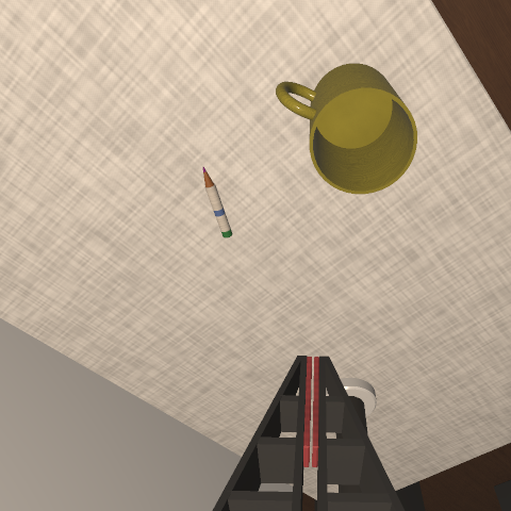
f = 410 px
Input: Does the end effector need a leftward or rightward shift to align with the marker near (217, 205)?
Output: Confirmed: left.
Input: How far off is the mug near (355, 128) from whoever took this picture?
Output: It's about 44.3 centimeters away.
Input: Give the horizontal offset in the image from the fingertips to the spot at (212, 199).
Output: Close to 12.4 centimeters to the left.
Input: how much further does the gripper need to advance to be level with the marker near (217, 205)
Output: Around 35.0 centimeters forward.
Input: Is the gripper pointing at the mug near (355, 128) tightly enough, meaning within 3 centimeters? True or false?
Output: False.
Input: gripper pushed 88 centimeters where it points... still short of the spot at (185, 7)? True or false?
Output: False.
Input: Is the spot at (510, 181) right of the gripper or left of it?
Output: right
